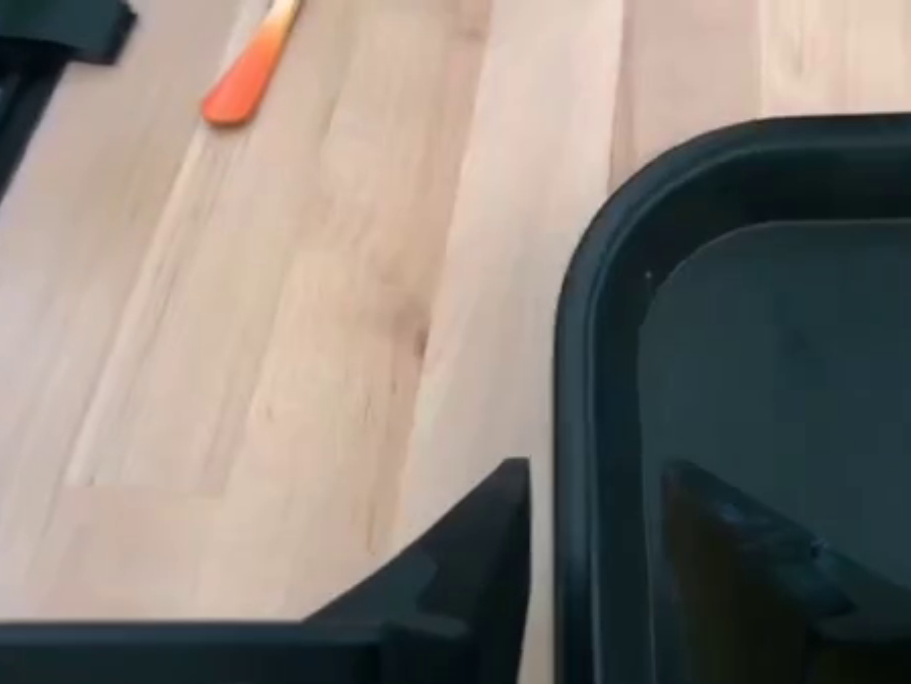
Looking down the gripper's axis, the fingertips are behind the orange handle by one hundred forty-three millimetres.
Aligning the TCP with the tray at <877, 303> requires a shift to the right.
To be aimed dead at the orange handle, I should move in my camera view up.
